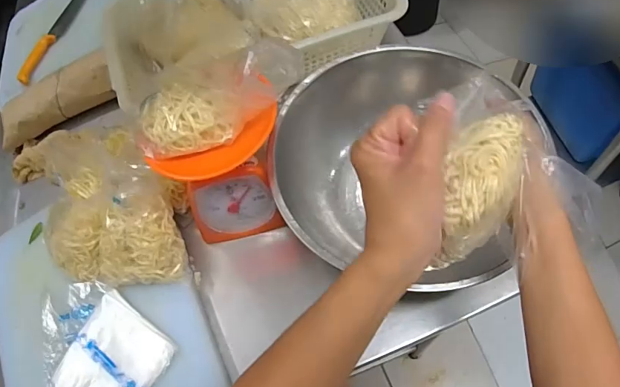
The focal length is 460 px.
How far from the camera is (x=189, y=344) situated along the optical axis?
517mm

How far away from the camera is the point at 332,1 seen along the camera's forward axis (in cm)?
67.2

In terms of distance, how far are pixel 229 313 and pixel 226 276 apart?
2.00 inches

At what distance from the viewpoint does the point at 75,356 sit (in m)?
0.521

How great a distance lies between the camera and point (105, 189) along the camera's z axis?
490 millimetres

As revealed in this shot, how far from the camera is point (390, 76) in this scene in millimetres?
473

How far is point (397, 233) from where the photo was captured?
0.275m

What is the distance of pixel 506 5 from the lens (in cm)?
162.3

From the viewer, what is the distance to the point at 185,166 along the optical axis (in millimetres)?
477

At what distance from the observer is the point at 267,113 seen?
48.7 cm

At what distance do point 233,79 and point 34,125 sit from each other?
0.473 meters

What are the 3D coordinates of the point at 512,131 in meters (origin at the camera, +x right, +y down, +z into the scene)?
(0.148, -0.051, 0.314)

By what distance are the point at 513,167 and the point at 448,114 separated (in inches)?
2.84

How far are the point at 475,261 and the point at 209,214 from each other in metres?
0.325

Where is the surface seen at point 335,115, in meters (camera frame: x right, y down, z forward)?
(0.027, -0.088, 0.505)

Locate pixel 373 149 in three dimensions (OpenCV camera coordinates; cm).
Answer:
(4.0, -2.9, 29.0)
